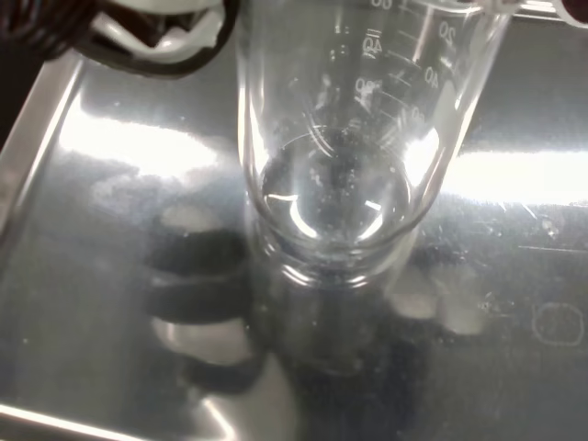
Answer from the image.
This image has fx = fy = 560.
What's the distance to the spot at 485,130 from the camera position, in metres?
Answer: 0.163
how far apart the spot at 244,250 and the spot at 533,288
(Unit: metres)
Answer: 0.071
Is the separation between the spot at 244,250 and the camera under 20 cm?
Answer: Yes.
